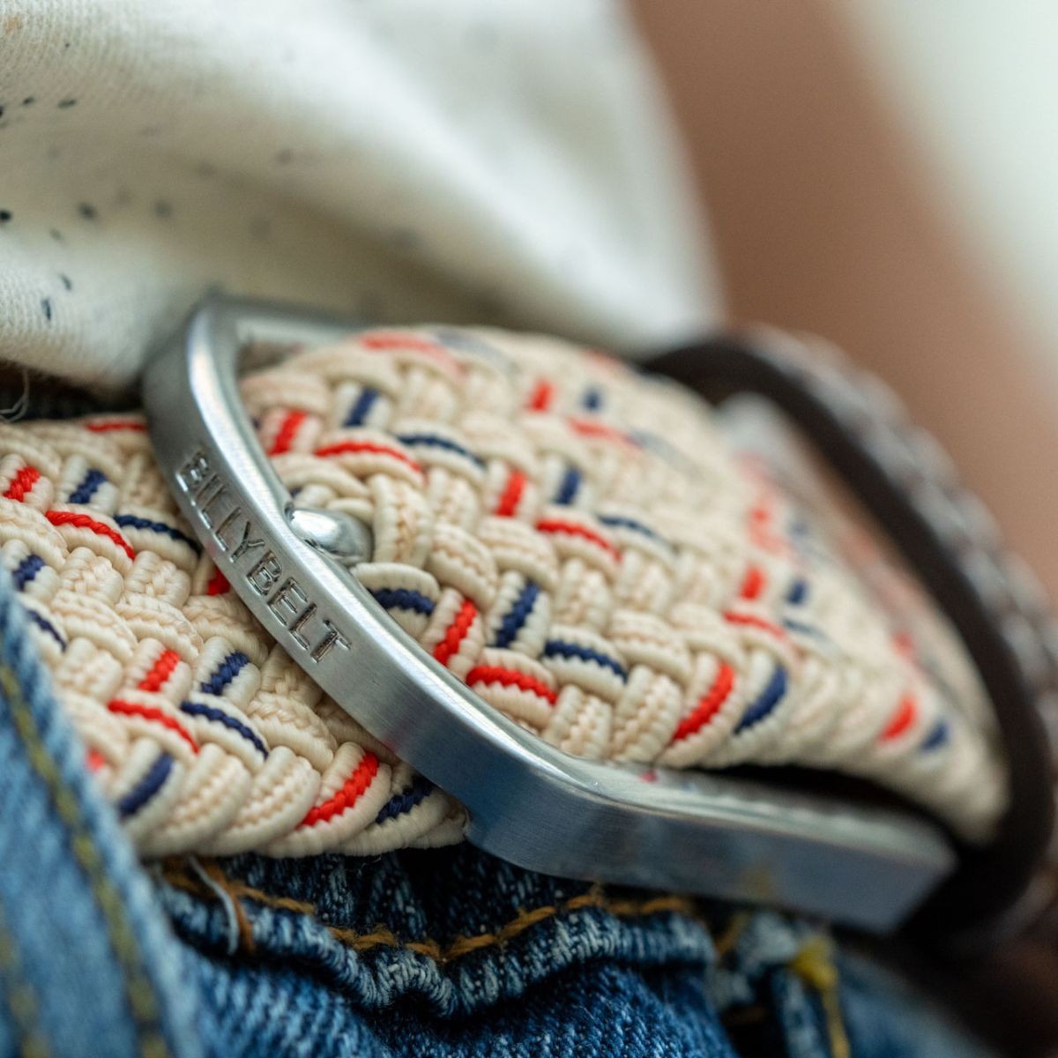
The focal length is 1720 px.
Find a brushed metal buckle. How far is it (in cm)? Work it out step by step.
Position in the image: (467, 729)
Endpoints: (144, 392), (893, 926)
Apparent size = √((893 − 144)² + (926 − 392)²) = 920 px
Physical size ≈ 4.9 cm
Depth = focal length × physical size / apparent size = 1720 × 4.9 / 920 = 9.2 cm
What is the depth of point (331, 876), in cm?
9.1
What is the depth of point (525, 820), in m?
0.09
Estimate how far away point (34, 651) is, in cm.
8.1
